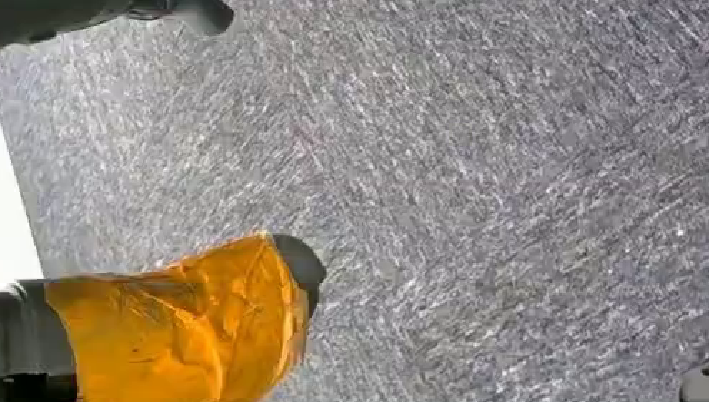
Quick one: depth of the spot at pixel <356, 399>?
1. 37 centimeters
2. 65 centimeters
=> 2. 65 centimeters
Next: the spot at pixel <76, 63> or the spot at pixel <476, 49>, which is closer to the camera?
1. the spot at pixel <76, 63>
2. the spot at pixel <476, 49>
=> 2. the spot at pixel <476, 49>
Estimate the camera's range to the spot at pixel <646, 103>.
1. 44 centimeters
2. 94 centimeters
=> 1. 44 centimeters
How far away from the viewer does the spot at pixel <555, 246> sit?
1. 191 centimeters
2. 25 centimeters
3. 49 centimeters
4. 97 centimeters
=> 3. 49 centimeters
